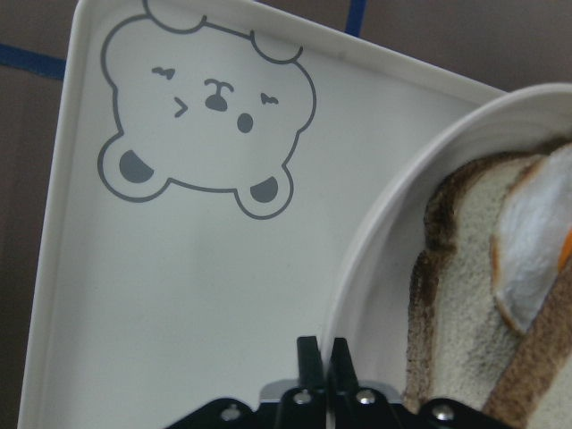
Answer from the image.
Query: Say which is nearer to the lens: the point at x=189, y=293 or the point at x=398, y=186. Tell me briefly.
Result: Closer: the point at x=398, y=186
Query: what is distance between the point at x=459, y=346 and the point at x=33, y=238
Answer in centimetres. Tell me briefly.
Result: Straight line: 19.8 cm.
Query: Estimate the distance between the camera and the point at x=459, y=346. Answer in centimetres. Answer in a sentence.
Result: It's roughly 16.7 cm from the lens.
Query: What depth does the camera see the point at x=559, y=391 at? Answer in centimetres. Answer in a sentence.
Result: The camera is 17.0 cm from the point at x=559, y=391.
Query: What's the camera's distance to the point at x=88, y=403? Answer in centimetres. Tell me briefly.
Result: Close to 21.3 cm.
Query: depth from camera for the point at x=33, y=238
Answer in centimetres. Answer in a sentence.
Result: It's about 19.7 cm away.
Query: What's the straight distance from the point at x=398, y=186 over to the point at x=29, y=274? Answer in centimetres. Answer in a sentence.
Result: They're about 17.5 cm apart.
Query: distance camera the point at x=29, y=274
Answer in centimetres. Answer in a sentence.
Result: The camera is 19.8 cm from the point at x=29, y=274.
